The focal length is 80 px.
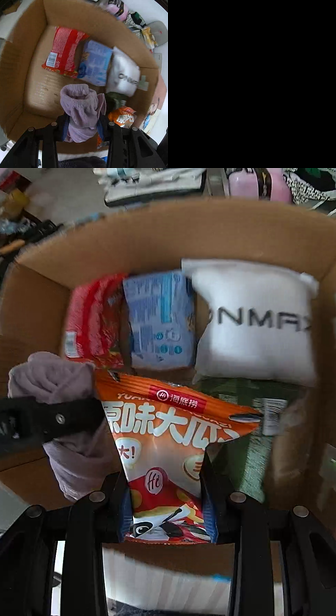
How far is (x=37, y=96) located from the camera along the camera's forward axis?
0.569ft

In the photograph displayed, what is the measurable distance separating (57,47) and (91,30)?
81mm

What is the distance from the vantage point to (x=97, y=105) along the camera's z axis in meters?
0.10

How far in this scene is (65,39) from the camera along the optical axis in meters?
0.15

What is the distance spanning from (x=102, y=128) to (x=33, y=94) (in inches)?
6.96

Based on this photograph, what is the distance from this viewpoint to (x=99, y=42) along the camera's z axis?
0.588 ft

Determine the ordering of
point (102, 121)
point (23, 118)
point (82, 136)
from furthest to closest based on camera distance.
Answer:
point (23, 118)
point (82, 136)
point (102, 121)

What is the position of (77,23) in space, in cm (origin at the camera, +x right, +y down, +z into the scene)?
(-1.2, -12.2, 12.6)

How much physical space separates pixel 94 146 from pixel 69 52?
22.3cm

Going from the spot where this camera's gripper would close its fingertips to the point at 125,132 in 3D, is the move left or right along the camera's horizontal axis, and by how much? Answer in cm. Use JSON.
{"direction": "right", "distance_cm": 4.8}

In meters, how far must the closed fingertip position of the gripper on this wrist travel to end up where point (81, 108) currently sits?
0.05

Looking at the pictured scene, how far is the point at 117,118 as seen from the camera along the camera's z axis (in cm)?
13.8

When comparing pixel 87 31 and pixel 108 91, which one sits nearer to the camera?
pixel 87 31

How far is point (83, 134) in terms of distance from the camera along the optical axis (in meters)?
0.10

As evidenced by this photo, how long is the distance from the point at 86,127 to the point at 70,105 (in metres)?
0.04

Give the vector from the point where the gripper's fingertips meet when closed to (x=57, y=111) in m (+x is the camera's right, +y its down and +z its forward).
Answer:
(-0.066, 0.032, 0.065)

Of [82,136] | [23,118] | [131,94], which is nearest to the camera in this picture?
[82,136]

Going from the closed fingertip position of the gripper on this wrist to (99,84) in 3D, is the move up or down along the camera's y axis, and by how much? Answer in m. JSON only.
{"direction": "up", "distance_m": 0.039}

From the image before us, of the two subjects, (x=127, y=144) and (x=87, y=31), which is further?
(x=87, y=31)

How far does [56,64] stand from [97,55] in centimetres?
9.1

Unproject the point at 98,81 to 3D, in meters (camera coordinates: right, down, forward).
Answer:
(0.034, -0.005, 0.180)

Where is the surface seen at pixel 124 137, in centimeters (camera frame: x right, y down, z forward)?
(4.3, 5.5, 6.0)

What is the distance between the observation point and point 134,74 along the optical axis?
0.18 meters

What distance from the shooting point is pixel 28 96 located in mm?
164

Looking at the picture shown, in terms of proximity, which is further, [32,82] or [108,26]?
[32,82]

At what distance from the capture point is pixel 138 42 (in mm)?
113

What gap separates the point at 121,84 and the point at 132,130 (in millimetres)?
139
